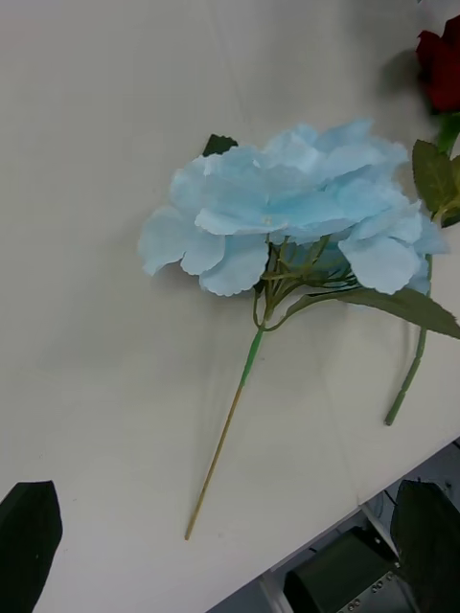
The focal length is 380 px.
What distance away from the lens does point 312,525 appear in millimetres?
315

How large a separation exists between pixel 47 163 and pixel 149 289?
0.088m

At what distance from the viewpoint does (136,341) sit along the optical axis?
0.764ft

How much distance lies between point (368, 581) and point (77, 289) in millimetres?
503

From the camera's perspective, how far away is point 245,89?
0.229m

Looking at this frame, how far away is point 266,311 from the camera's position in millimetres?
244

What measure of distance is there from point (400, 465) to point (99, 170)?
0.344 meters

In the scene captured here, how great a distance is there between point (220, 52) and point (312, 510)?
34.3 cm

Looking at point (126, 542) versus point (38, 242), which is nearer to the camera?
point (38, 242)

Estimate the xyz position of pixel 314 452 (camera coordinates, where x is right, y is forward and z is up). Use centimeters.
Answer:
(7.0, 30.0, -11.7)

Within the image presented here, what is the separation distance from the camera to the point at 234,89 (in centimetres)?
22.7

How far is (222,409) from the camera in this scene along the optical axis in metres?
0.263

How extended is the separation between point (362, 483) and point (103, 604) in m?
0.222

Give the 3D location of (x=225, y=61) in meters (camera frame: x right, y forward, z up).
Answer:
(-0.001, 0.222, 0.146)

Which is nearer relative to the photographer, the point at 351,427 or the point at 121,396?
the point at 121,396

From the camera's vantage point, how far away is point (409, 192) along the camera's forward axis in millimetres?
287

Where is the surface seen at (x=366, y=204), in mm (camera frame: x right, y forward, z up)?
(59, 160, 44)

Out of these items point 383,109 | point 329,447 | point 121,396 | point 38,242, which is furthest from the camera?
point 329,447

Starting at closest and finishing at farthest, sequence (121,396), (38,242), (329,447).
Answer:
(38,242) < (121,396) < (329,447)

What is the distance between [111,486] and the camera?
0.244m

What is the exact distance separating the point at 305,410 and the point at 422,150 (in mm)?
213

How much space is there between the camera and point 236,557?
0.292 meters

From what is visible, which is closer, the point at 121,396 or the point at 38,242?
the point at 38,242
